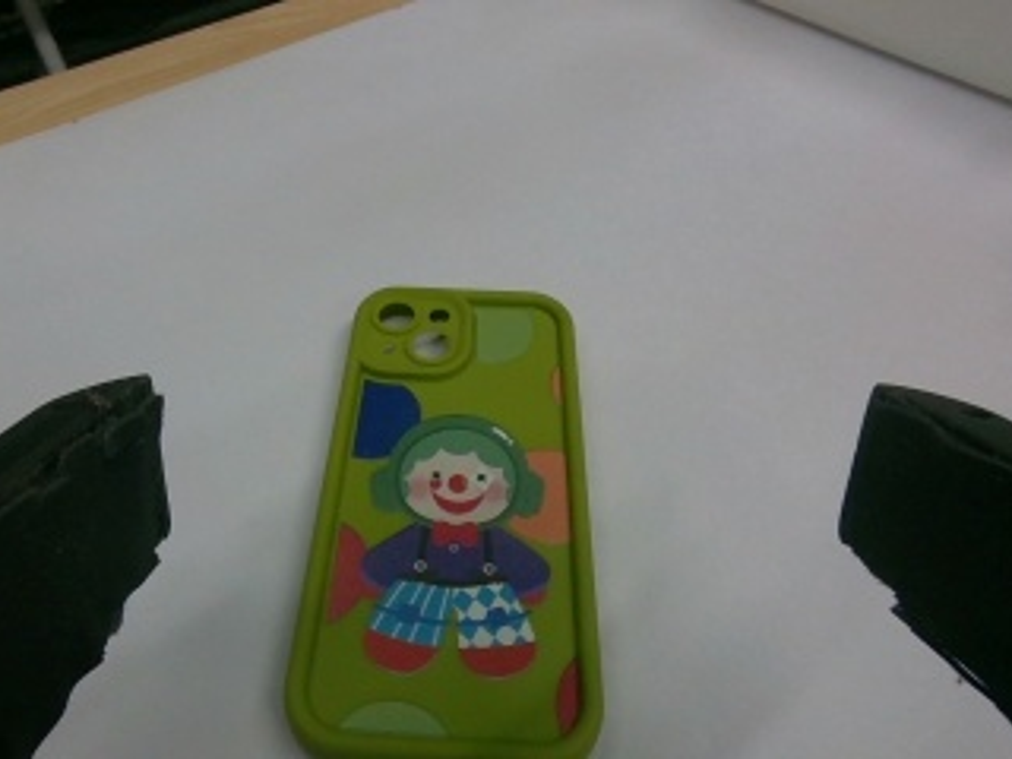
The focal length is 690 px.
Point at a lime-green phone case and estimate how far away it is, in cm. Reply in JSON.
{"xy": [447, 627], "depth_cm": 17.1}
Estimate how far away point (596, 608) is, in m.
0.185
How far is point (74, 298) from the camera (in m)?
0.261
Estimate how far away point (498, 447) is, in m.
0.204
